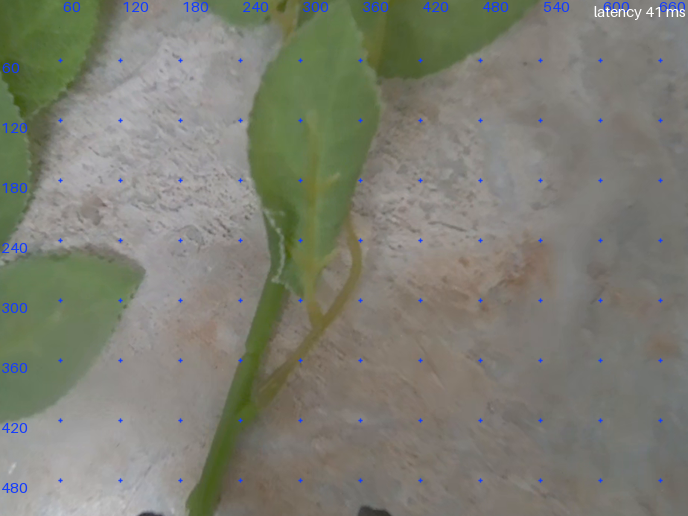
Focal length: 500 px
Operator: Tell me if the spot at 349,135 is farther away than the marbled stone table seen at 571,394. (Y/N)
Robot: N.
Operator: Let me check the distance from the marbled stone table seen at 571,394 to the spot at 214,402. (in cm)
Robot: 8.5cm.
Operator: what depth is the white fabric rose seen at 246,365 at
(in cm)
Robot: 11.8cm.
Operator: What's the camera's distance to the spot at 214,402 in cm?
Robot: 12.1cm.
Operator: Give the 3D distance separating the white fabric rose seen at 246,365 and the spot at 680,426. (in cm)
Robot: 10.3cm.
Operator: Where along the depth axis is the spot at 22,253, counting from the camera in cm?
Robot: 11.7cm.
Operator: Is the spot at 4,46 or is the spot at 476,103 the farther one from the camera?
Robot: The spot at 476,103.
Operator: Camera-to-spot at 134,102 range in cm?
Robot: 12.2cm.
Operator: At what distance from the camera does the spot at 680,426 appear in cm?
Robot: 13.3cm.
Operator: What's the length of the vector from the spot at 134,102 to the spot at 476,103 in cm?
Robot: 8.7cm.
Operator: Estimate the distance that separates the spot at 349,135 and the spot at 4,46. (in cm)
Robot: 8.3cm.
